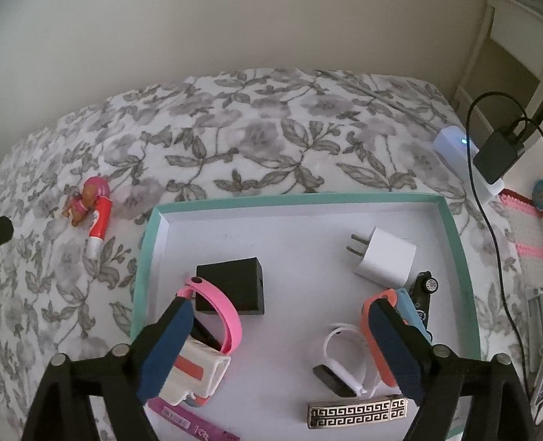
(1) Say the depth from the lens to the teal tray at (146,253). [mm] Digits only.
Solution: 203
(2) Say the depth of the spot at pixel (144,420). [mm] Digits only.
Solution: 40
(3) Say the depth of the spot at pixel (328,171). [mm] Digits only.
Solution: 265
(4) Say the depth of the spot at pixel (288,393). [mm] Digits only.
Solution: 161
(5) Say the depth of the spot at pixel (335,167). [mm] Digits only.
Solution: 266
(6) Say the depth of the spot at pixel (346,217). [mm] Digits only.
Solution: 232
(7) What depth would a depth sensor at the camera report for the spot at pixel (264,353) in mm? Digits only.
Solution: 178
